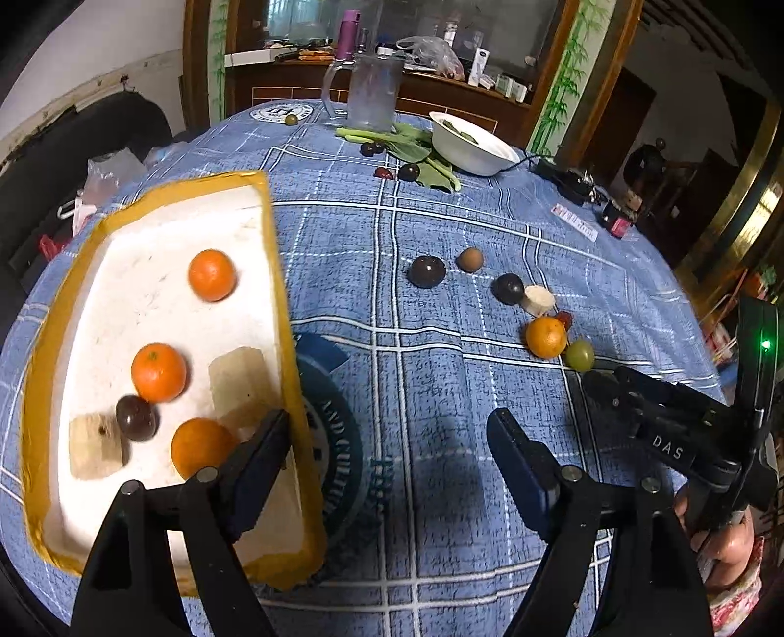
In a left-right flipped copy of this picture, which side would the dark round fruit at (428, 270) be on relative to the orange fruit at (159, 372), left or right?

Left.

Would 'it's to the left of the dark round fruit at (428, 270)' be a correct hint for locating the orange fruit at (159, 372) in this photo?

Yes.

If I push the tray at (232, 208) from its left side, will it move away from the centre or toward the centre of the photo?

Toward the centre.

